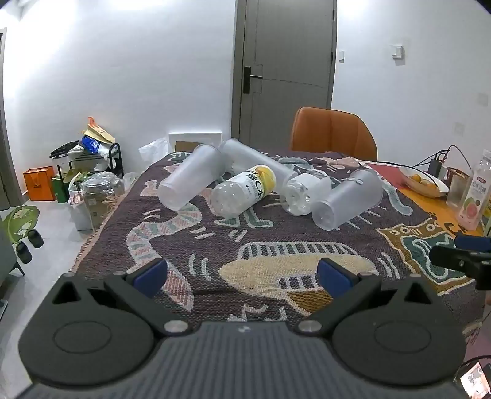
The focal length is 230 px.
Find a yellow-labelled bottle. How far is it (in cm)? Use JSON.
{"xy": [245, 192], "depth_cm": 35.8}
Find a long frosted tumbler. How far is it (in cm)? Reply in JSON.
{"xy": [255, 160], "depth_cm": 45.2}
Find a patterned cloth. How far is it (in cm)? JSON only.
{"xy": [276, 245], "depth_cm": 31.7}
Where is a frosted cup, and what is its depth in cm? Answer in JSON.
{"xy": [348, 199], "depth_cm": 35.7}
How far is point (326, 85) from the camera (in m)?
1.658
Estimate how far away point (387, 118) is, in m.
1.089
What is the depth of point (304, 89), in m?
1.667
